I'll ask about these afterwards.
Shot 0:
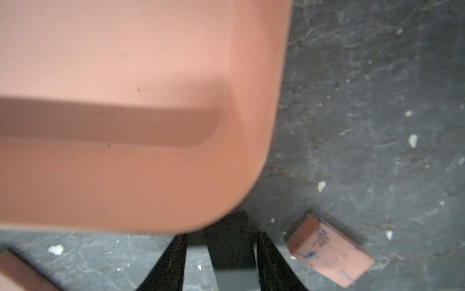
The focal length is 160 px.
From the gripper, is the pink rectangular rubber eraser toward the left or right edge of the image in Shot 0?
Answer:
right
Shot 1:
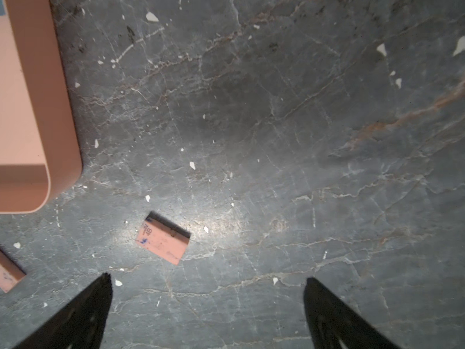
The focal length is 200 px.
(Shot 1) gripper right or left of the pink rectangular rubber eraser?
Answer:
right
